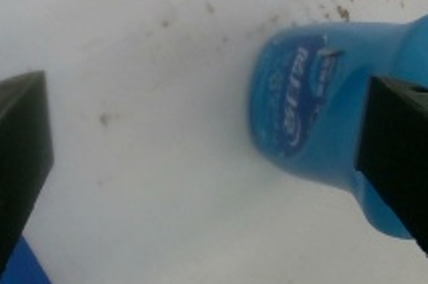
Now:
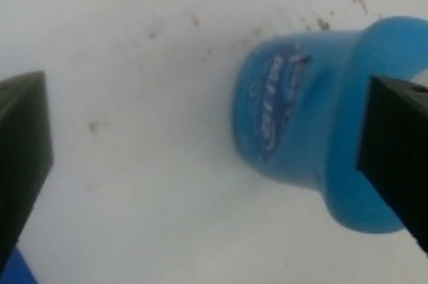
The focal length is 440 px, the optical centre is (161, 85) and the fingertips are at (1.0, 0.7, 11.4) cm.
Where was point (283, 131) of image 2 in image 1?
[311, 128]
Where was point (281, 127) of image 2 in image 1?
[308, 124]
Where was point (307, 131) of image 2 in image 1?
[341, 131]
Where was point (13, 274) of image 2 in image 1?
[23, 273]
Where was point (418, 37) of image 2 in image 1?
out of view
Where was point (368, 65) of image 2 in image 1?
[416, 64]
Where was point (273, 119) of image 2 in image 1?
[298, 115]
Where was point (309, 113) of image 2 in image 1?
[343, 112]
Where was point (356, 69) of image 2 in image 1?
[402, 68]
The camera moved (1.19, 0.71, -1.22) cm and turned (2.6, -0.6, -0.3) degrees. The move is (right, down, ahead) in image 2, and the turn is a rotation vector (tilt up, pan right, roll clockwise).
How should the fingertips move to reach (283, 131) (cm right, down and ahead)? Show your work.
Match in image 1: (311, 128)
Lens distortion: small
With the camera's turn undone = (311, 128) rotated by (-2.6, 0.6, 0.3) degrees = (317, 149)
Parallax in x = 317 − 283 = 34 px
Pixels from centre = 317 − 161 = 156 px
Depth = (focal length × move right − pixels from centre × move ahead) ÷ parallax = (440 × 1.19 − 156 × (-1.22)) ÷ 34 = (523.6 − (-190.32)) ÷ 34 = 713.92 ÷ 34 = 21.0 cm
Right of the camera = (x − centre x) × depth ÷ focal length = (283 − 161) × 21.0 ÷ 440 = 5.8 cm
Down from the camera = (y − centre y) × depth ÷ focal length = (131 − 85) × 21.0 ÷ 440 = 2.2 cm
Offset = (right, down, depth) − fingertips = (5.8, 2.2, 21.0) − (1.0, 0.7, 11.4) = (4.8, 1.5, 9.6) cm
Would the fingertips close on that exact spot? no
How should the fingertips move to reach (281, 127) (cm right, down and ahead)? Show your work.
Match in image 1: (308, 124)
Lens distortion: small
With the camera's turn undone = (308, 124) rotated by (-2.6, 0.6, 0.3) degrees = (314, 145)
Parallax in x = 314 − 281 = 33 px
Pixels from centre = 314 − 161 = 153 px
Depth = (focal length × move right − pixels from centre × move ahead) ÷ parallax = (440 × 1.19 − 153 × (-1.22)) ÷ 33 = (523.6 − (-186.66)) ÷ 33 = 710.26 ÷ 33 = 21.5 cm
Right of the camera = (x − centre x) × depth ÷ focal length = (281 − 161) × 21.5 ÷ 440 = 5.9 cm
Down from the camera = (y − centre y) × depth ÷ focal length = (127 − 85) × 21.5 ÷ 440 = 2.1 cm
Offset = (right, down, depth) − fingertips = (5.9, 2.1, 21.5) − (1.0, 0.7, 11.4) = (4.9, 1.4, 10.1) cm
Would the fingertips close on that exact spot? no
